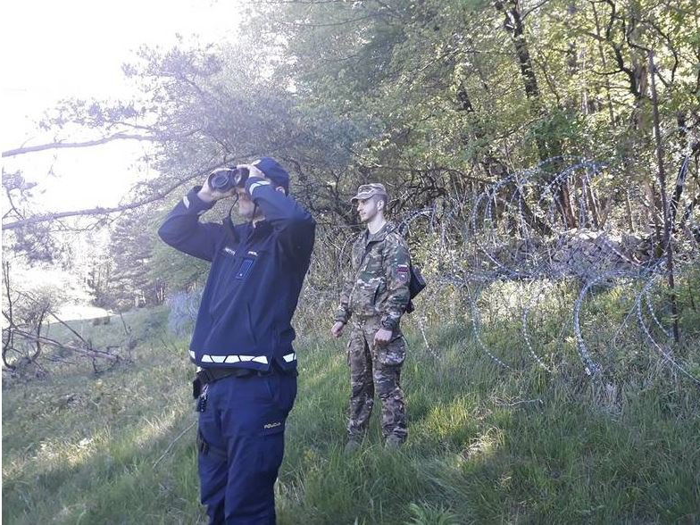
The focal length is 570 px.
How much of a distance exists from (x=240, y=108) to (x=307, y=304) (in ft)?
8.84

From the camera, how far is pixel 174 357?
8.98 meters

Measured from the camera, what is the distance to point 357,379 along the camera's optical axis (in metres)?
3.78

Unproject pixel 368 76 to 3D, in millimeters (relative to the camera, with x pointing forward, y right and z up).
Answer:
(9070, 292, 2973)

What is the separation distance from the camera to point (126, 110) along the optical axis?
6.53 meters

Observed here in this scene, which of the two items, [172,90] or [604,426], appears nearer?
[604,426]

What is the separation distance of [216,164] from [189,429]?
3814 millimetres

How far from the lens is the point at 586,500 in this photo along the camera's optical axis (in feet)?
8.73

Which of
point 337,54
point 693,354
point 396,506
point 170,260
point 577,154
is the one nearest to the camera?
point 396,506

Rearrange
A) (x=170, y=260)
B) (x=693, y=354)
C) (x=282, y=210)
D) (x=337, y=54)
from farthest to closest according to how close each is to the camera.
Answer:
(x=170, y=260) > (x=337, y=54) > (x=693, y=354) > (x=282, y=210)

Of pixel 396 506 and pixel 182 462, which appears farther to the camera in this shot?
pixel 182 462

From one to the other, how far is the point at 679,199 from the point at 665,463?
98.4 inches

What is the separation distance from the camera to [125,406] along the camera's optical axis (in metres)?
6.40

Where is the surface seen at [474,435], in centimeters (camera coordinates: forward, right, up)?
(350, 77, -107)

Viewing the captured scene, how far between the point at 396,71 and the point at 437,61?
4.18 ft

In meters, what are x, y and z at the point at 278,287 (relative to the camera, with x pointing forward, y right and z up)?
(2.45, -0.31, -0.11)

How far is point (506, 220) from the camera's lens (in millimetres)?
5538

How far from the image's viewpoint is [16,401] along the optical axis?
26.5 ft

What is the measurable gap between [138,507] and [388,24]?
24.7 ft

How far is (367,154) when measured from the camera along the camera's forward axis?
7.73 metres

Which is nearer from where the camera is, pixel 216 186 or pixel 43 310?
pixel 216 186

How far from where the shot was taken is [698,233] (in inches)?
193

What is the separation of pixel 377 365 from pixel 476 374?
1.14 m
